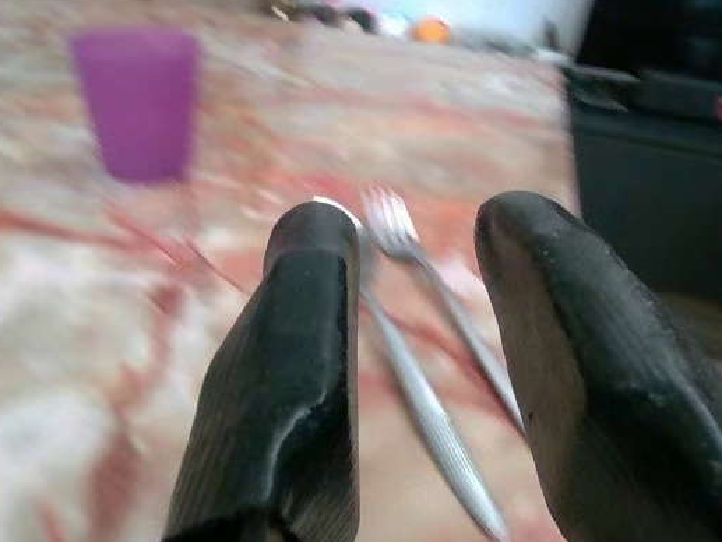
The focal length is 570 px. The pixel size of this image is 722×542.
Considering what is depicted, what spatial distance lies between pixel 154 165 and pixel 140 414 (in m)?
0.19

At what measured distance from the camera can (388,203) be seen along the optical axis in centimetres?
34.9

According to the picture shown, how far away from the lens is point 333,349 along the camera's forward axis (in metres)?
0.07

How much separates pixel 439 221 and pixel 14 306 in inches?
8.95

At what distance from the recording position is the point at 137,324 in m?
0.23

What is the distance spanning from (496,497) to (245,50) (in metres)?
0.66

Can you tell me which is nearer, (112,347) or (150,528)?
(150,528)

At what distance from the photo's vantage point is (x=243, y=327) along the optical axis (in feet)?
0.24

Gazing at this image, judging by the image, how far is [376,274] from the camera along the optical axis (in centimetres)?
28.4

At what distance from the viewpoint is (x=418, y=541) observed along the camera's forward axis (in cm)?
16.8

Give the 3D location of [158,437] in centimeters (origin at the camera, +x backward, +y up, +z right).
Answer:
(-18.7, -5.4, -6.6)

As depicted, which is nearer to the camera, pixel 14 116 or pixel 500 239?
pixel 500 239

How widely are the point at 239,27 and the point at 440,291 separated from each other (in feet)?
2.35

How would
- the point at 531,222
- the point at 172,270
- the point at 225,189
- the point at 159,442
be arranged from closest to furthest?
the point at 531,222 → the point at 159,442 → the point at 172,270 → the point at 225,189

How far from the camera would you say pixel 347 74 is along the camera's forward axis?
0.67 m

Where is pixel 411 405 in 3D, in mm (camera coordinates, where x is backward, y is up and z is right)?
(-211, -50, 19)

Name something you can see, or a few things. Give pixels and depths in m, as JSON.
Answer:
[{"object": "cup", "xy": [134, 99], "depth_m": 0.305}, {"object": "fork", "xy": [398, 215], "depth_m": 0.337}]

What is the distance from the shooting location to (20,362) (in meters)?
0.21
